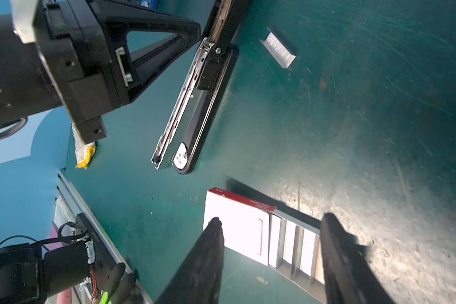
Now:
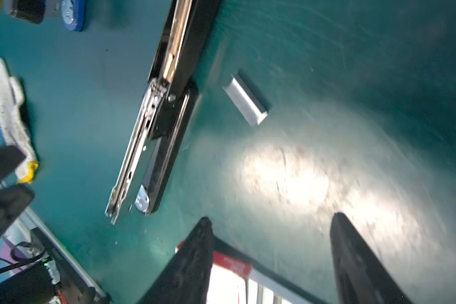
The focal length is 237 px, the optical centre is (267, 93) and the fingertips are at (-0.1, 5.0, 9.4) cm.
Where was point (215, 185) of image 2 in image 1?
[247, 132]
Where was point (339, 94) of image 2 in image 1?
[355, 26]
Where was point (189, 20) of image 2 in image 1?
out of view
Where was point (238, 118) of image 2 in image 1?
[270, 66]
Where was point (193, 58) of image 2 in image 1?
[237, 23]
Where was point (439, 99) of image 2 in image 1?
[440, 10]
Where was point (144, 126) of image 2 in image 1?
[193, 78]
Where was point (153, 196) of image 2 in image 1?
[192, 153]
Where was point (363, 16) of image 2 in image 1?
out of view
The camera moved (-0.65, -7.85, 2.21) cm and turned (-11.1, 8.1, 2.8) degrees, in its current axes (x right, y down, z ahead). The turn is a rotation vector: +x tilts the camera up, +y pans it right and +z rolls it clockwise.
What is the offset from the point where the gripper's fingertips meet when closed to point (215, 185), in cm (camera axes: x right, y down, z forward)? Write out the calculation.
In image 1: (247, 132)
Lens distortion: small
With the camera's turn undone = (247, 132) rotated by (11.1, -8.1, -2.8) degrees = (214, 88)
Disparity in y = 88 − 185 = -97 px
Pixels from centre = 88 − 93 = -5 px
Depth = (focal length × move down − pixels from centre × move ahead) / disparity = (237 × (-7.85) − (-5) × 2.21) / (-97) = (-1860.45 − (-11.05)) / (-97) = -1849.4 / (-97) = 19.1 cm
Right of the camera ≈ -4.2 cm
Down from the camera ≈ 7.0 cm
Offset = (right, down, depth) − fingertips = (-4.2, 7.0, 19.1) − (-0.1, 5.0, 9.4) = (-4.1, 2.0, 9.7) cm
If I closed now, would that point be between the fingertips? no
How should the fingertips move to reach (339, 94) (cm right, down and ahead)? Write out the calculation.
In image 1: (355, 26)
Lens distortion: small
With the camera's turn undone = (355, 26) rotated by (11.1, -8.1, -2.8) degrees = (319, -27)
Disparity in y = -27 − 94 = -121 px
Pixels from centre = -27 − 93 = -120 px
Depth = (focal length × move down − pixels from centre × move ahead) / disparity = (237 × (-7.85) − (-120) × 2.21) / (-121) = (-1860.45 − (-265.2)) / (-121) = -1595.25 / (-121) = 13.2 cm
Right of the camera = (x − centre x) × depth / focal length = (339 − 267) × 13.2 / 237 = 4.0 cm
Down from the camera = (y − centre y) × depth / focal length = (94 − 93) × 13.2 / 237 = 0.1 cm
Offset = (right, down, depth) − fingertips = (4.0, 0.1, 13.2) − (-0.1, 5.0, 9.4) = (4.1, -4.9, 3.8) cm
If I closed now, would that point be between the fingertips? no
